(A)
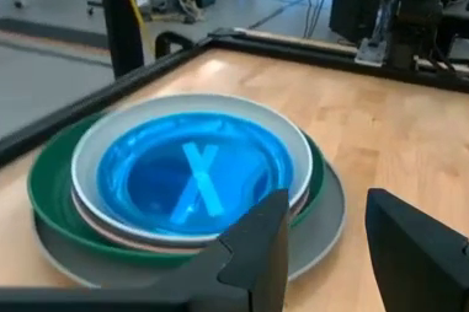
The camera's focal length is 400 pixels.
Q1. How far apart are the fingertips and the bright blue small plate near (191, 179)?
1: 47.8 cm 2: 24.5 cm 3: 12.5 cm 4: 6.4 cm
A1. 2

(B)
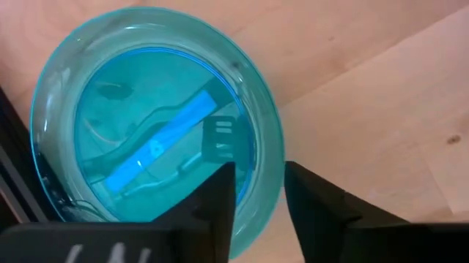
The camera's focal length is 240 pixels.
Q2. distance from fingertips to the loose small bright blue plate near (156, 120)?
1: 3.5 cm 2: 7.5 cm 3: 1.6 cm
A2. 2

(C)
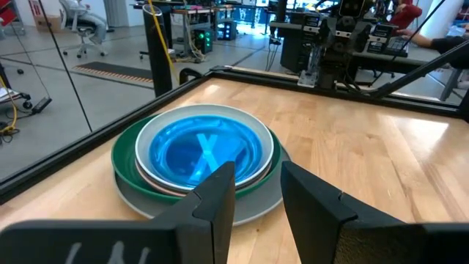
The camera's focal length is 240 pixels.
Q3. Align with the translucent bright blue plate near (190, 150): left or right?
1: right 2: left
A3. 2

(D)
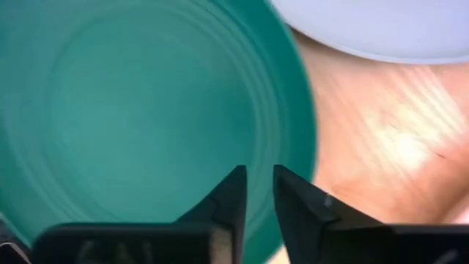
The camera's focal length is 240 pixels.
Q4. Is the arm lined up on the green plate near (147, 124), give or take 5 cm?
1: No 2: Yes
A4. 1

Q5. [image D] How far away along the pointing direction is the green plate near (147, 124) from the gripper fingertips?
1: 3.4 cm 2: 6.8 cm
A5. 2

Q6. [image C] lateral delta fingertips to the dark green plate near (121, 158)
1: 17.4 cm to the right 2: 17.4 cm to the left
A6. 2

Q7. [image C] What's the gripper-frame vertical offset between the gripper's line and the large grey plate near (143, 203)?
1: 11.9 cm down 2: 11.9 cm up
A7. 1

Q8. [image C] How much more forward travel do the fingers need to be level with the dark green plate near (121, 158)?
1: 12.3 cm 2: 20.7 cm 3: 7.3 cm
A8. 2

